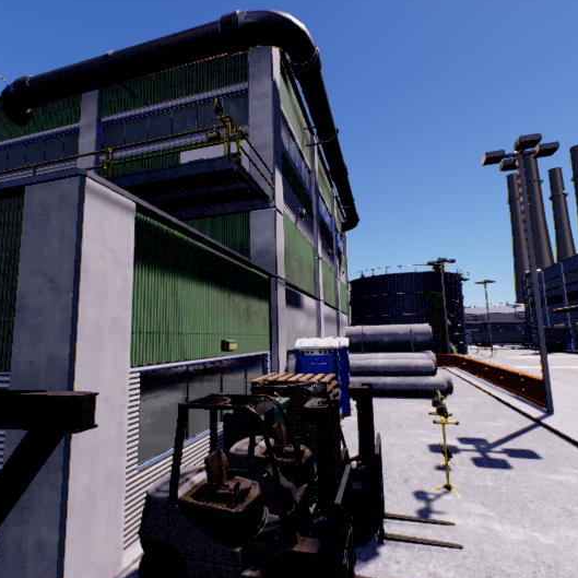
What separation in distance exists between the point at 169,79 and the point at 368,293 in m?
44.6

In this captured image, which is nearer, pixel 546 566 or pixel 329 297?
pixel 546 566

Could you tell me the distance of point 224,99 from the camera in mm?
13845

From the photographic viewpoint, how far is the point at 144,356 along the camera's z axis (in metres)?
5.53

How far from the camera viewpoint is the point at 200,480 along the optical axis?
15.4 feet

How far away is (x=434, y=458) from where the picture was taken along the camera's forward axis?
28.3ft

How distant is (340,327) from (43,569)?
24512mm

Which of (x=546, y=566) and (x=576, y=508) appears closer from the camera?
(x=546, y=566)

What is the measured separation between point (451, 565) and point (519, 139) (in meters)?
13.7

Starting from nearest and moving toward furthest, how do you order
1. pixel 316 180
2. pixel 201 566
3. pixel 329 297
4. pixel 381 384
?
pixel 201 566 → pixel 381 384 → pixel 316 180 → pixel 329 297

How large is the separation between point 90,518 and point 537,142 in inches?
648

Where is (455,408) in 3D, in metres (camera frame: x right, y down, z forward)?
(6.82, 4.90, 14.48)

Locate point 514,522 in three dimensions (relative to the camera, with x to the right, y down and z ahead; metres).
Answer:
(3.59, 3.73, 5.62)

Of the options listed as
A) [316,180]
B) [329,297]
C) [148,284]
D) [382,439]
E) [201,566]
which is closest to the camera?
[201,566]

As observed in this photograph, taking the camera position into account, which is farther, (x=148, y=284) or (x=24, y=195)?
(x=148, y=284)

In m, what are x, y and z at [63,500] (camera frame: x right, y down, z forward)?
(-2.48, 2.34, 3.80)

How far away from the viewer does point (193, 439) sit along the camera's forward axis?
22.5ft

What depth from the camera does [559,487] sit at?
6.87 metres

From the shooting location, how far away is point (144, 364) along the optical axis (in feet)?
18.1

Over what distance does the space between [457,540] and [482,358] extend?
44.9m

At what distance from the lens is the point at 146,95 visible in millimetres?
14779

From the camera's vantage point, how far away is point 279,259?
12321 mm

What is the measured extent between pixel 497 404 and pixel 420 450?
7931mm
